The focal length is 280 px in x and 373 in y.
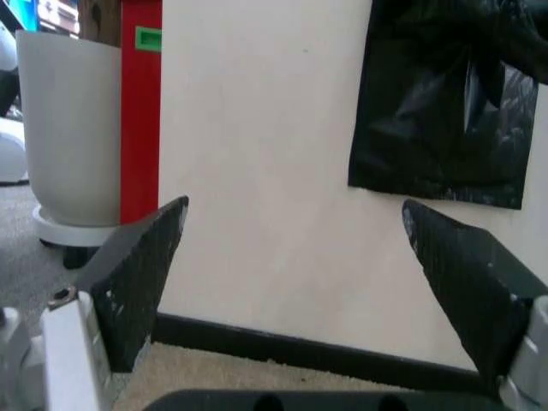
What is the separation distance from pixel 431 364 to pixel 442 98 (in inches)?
15.20

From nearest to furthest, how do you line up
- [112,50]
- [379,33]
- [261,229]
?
[379,33] → [261,229] → [112,50]

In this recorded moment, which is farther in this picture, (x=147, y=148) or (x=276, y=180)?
(x=147, y=148)

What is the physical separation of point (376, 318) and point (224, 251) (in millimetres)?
315

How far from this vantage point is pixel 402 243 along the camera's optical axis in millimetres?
517

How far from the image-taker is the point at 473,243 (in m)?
0.090

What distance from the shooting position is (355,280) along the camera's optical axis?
0.534 meters

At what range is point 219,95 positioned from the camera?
0.504 m

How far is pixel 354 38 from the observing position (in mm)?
469

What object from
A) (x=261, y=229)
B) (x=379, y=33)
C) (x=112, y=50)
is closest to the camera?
(x=379, y=33)

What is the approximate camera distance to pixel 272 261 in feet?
1.780

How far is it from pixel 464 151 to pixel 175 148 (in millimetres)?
510

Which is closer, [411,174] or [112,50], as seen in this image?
[411,174]

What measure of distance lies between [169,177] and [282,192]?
0.221 meters

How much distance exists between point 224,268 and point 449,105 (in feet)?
1.482

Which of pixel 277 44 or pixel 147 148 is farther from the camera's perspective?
pixel 147 148

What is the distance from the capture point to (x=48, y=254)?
0.830 metres

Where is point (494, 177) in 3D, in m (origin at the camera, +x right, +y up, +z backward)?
(0.381, 0.038, -0.467)

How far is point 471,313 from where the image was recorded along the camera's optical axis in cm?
8.6

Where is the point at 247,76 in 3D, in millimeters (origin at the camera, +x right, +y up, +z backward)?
(-43, 175, -495)

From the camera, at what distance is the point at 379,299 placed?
1.760 ft

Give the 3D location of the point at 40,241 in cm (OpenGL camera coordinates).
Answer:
(-76.1, -8.4, -89.7)

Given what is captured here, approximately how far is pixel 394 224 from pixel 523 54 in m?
0.265
